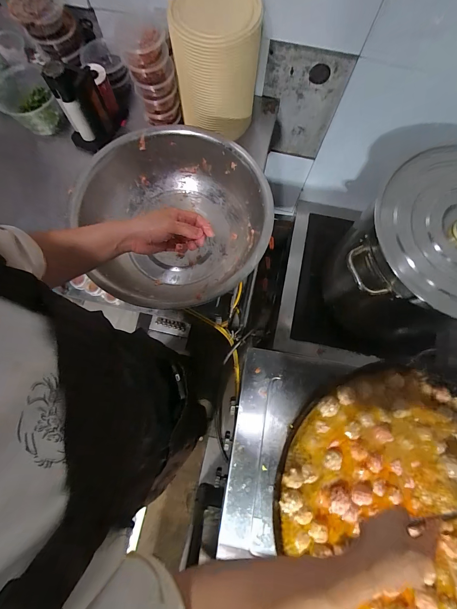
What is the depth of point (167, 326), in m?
1.308
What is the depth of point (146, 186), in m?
0.530
